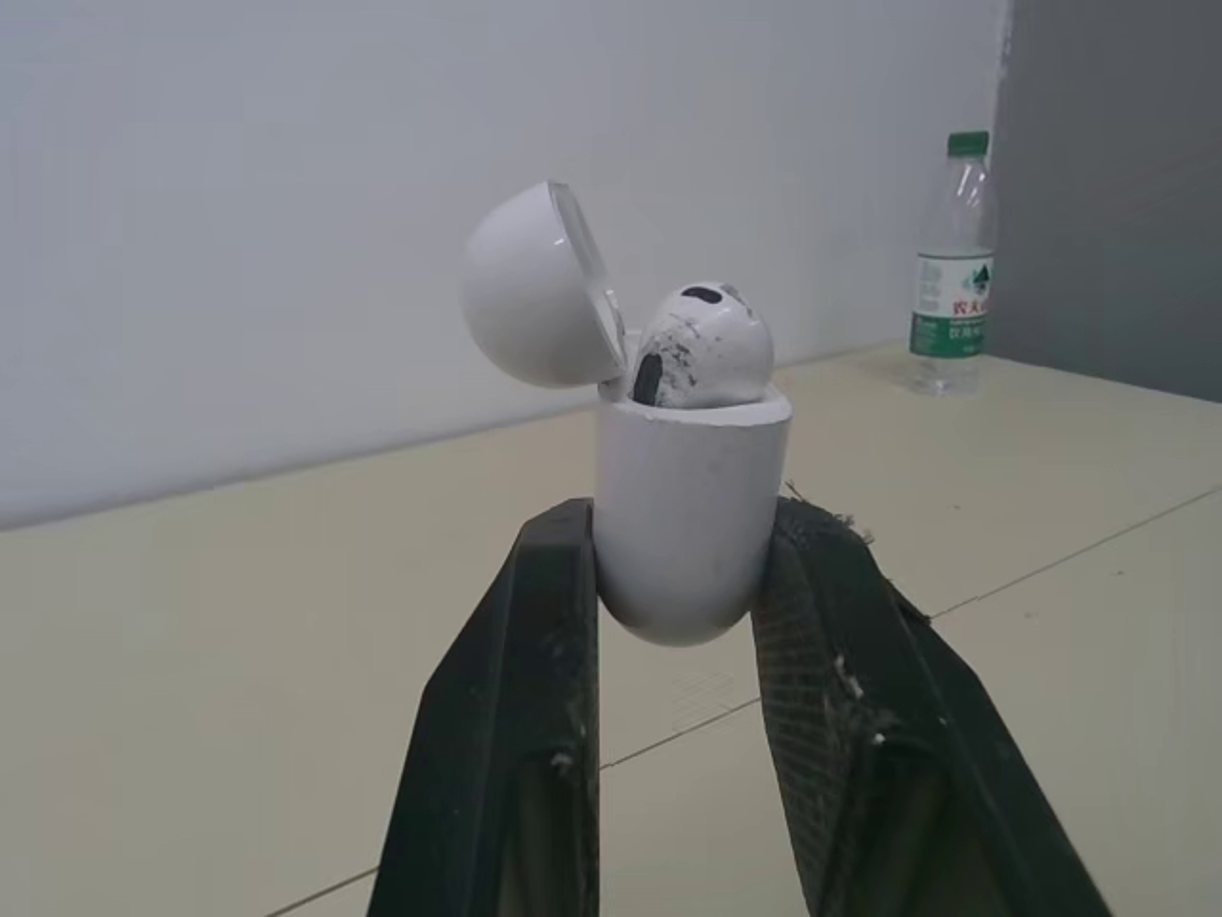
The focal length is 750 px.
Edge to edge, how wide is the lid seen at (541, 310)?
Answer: 1.5 cm.
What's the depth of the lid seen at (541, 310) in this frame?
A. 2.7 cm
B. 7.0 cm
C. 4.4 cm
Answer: B.
